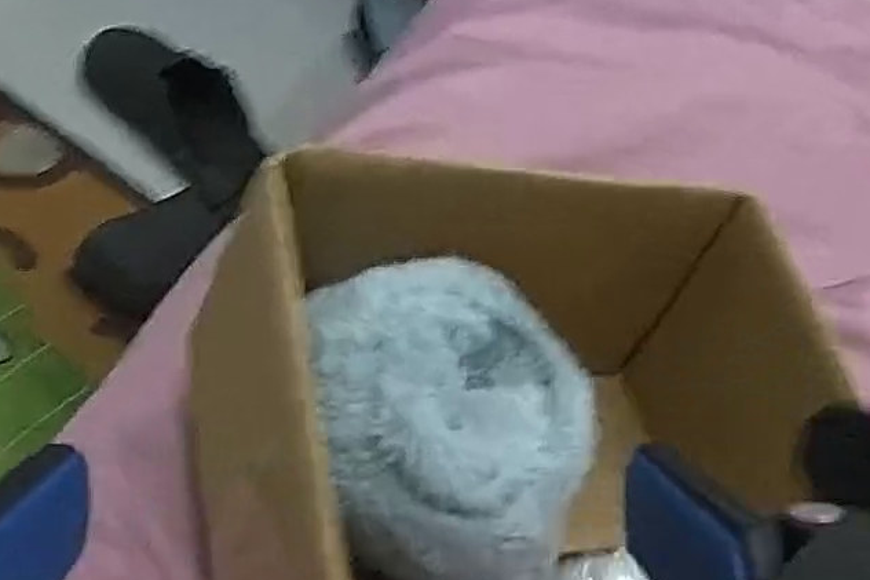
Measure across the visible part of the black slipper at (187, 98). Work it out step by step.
Real span ~ 11.4 cm
Endpoints: (146, 141), (219, 66)
Span in the image = sqrt((219 - 146)**2 + (141 - 66)**2) = 105 px
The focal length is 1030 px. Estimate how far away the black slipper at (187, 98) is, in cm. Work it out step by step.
Distance = focal length * real span / span in the image = 1030 * 11.4 / 105 = 111.8 cm
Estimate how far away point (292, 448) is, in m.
0.216
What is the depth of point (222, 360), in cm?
27.2
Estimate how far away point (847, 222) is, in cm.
46.4
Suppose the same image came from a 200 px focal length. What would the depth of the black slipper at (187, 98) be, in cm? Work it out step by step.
Distance = focal length * real span / span in the image = 200 * 11.4 / 105 = 21.7 cm
